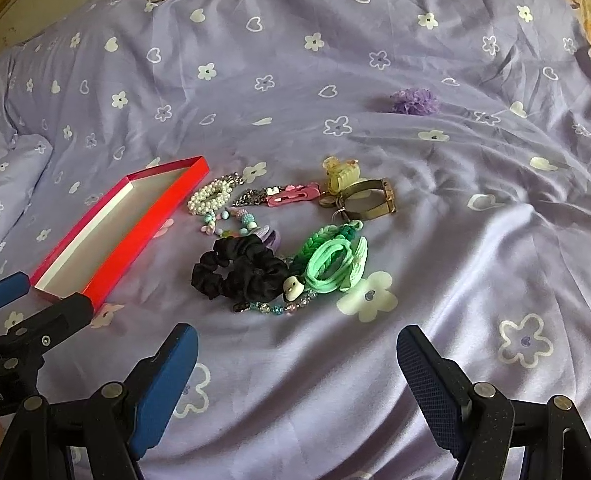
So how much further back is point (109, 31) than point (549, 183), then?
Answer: 27.6cm
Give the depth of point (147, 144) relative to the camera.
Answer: 59.9cm
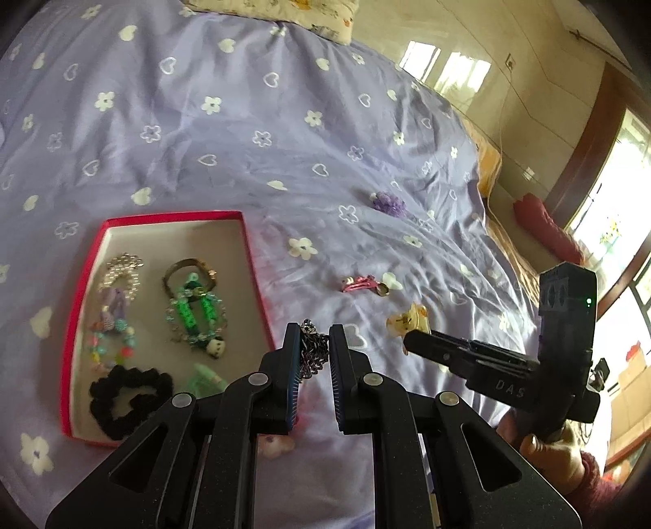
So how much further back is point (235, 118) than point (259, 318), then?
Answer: 20.2cm
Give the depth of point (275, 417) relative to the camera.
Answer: 6.5cm
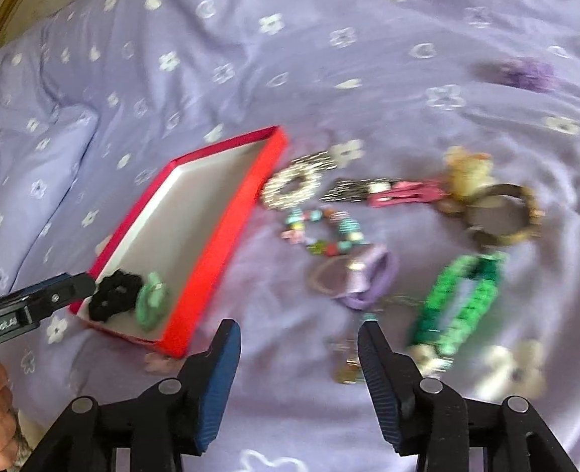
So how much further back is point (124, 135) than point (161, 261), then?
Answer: 32.4cm
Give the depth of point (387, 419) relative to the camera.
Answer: 7.4cm
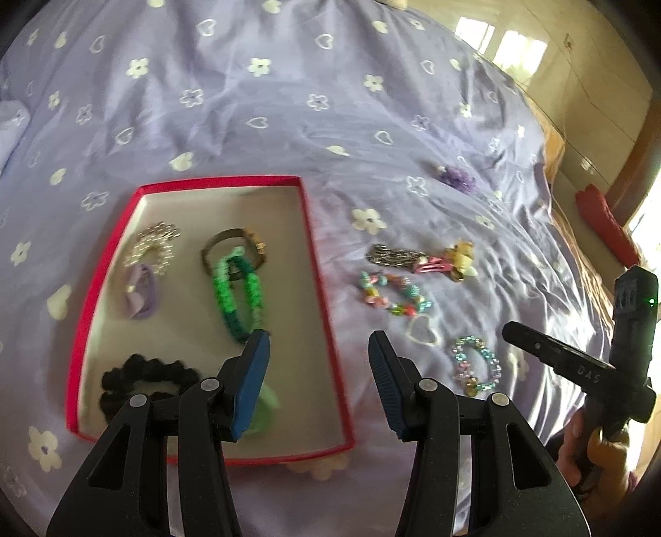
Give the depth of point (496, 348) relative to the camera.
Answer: 22.7cm
